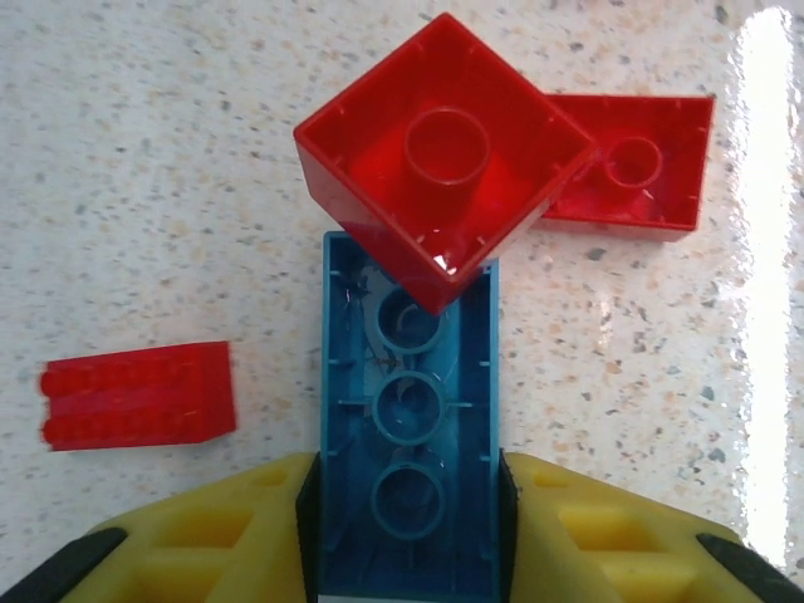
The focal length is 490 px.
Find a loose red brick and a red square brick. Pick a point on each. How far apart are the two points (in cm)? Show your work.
Loose red brick: at (140, 396), depth ≈ 15.8 cm
Red square brick: at (442, 151), depth ≈ 8.1 cm
Offset in the image plane ≈ 10.8 cm
Depth offset = 15.8 − 8.1 = 7.7 cm
Straight-line distance = √(offset in the image plane² + depth offset²) = √(10.8² + 7.7²) = 13.3 cm
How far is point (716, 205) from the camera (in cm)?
13.2
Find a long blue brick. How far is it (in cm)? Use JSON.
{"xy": [408, 378], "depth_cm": 10.1}
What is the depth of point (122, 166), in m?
0.188
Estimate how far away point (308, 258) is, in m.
0.165
